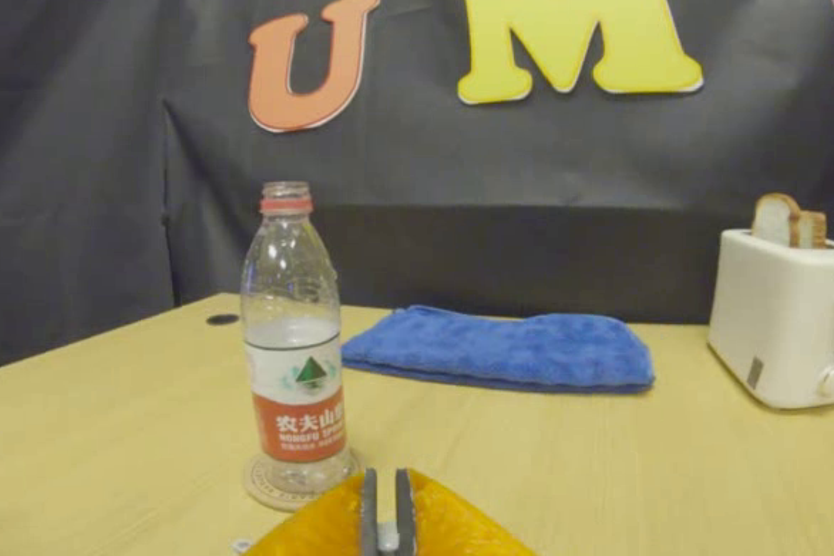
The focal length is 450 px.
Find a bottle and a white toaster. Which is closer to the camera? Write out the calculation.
Bottle: pixel (302, 464), depth ≈ 24.3 cm
White toaster: pixel (776, 347), depth ≈ 28.0 cm
Compare the depths: 24.3 < 28.0
Closer: bottle
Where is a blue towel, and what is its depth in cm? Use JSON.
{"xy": [561, 350], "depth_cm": 44.3}
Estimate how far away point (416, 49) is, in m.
0.647
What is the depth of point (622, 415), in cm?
33.9
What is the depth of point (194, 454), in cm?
30.7
